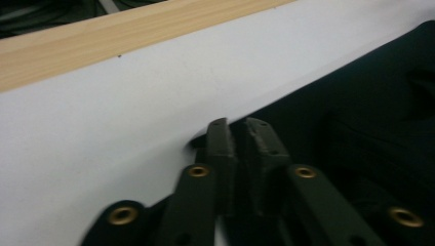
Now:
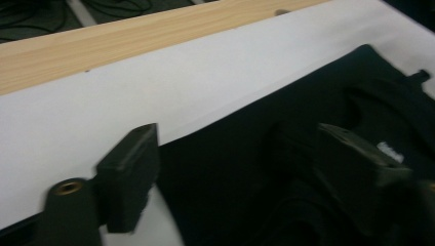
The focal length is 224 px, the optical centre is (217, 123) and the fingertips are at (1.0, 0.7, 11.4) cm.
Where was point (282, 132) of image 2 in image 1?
[337, 122]
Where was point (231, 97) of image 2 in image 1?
[274, 83]
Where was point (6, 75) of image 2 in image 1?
[42, 62]
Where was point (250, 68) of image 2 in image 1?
[295, 50]
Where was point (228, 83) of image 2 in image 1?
[270, 67]
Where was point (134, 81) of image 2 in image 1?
[168, 66]
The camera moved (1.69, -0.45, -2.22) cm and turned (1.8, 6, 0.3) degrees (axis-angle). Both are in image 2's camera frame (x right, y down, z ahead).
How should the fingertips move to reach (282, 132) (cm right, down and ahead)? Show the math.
Same point in image 1: (337, 122)
Lens distortion: small
Without the rotation = (337, 122) rotated by (-1.8, -6, -0.3) degrees = (308, 128)
Disparity in x = 308 - 282 = 26 px
Pixels from centre = 308 - 217 = 91 px
Depth = (focal length × move right - pixels from centre × move ahead) / disparity = (224 × 1.69 - 91 × (-2.22)) / 26 = (378.56 - (-202.02)) / 26 = 580.58 / 26 = 22.3 cm
Right of the camera = (x - centre x) × depth / focal length = (282 - 217) × 22.3 / 224 = 6.5 cm
Down from the camera = (y - centre y) × depth / focal length = (132 - 123) × 22.3 / 224 = 0.9 cm
From the fingertips = (right, down, depth) - fingertips = (6.5, 0.9, 22.3) - (1.0, 0.7, 11.4) = (5.5, 0.2, 10.9) cm
Between the fingers? no
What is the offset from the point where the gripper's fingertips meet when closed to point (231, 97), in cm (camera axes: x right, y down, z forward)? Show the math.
Same point in image 1: (274, 83)
Lens distortion: small
Without the rotation = (274, 83) rotated by (-1.8, -6, -0.3) degrees = (249, 91)
Disparity in x = 249 - 231 = 18 px
Pixels from centre = 249 - 217 = 32 px
Depth = (focal length × move right - pixels from centre × move ahead) / disparity = (224 × 1.69 - 32 × (-2.22)) / 18 = (378.56 - (-71.04)) / 18 = 449.6 / 18 = 25.0 cm
Right of the camera = (x - centre x) × depth / focal length = (231 - 217) × 25.0 / 224 = 1.6 cm
Down from the camera = (y - centre y) × depth / focal length = (97 - 123) × 25.0 / 224 = -2.9 cm
From the fingertips = (right, down, depth) - fingertips = (1.6, -2.9, 25.0) - (1.0, 0.7, 11.4) = (0.6, -3.6, 13.6) cm
Between the fingers? no
